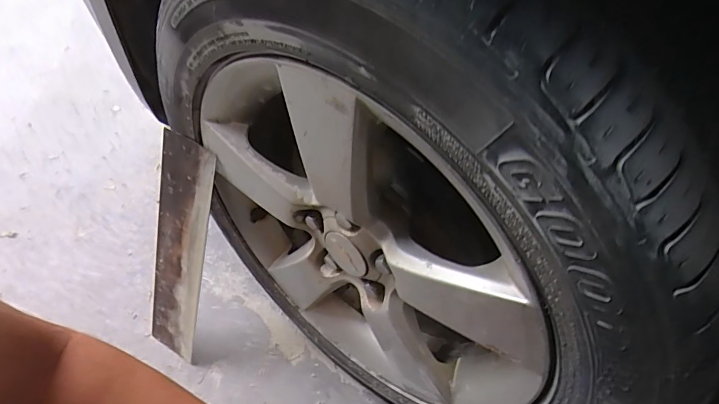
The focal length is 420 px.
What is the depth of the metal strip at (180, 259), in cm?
61.3
